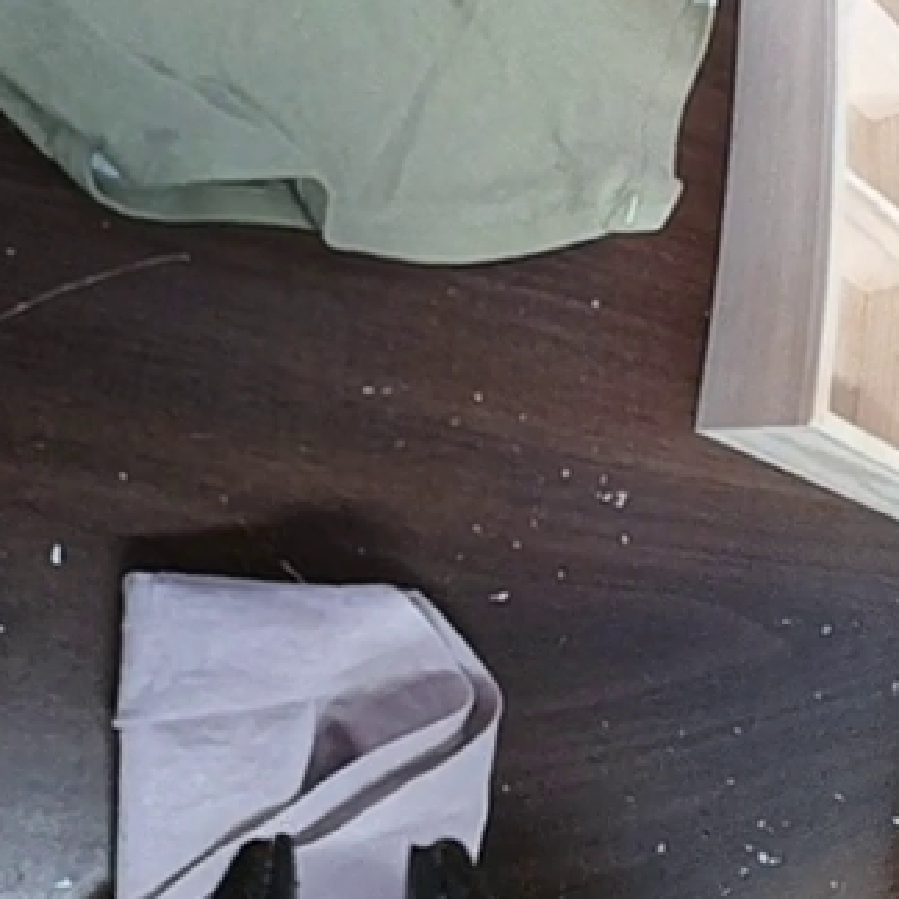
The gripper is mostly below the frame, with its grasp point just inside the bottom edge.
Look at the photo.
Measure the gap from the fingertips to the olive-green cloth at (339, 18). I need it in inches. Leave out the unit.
8.5
